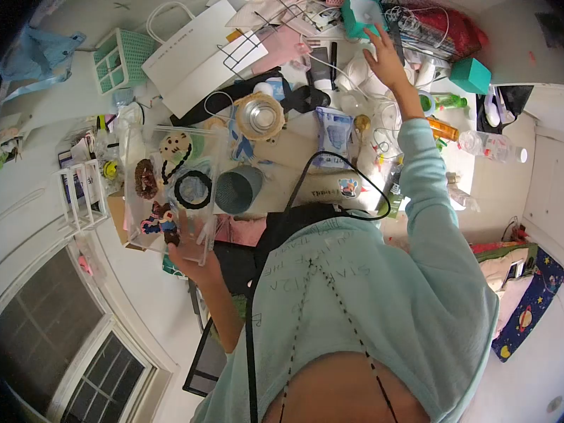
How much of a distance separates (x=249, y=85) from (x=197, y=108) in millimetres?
144

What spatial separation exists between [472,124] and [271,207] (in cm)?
61.7

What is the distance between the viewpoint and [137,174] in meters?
0.29

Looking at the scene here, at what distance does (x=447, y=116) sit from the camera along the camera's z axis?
0.40 metres

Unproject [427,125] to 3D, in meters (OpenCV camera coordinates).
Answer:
(0.240, -0.146, 0.281)

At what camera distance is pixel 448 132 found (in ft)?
1.34

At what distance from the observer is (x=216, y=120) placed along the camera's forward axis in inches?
19.32

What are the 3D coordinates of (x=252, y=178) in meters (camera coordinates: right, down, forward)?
(-0.074, -0.082, 0.535)

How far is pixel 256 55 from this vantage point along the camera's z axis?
0.39 metres

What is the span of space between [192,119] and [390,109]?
48.8cm

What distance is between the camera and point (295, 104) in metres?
0.45

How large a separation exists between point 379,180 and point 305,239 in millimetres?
255

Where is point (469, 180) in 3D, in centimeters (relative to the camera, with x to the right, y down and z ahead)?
(53.8, -9.5, 44.3)

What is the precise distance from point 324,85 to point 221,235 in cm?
111.9

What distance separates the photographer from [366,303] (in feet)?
0.63

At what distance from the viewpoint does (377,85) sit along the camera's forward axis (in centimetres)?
41.2

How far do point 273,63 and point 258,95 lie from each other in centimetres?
14.8

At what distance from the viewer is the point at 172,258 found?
313mm
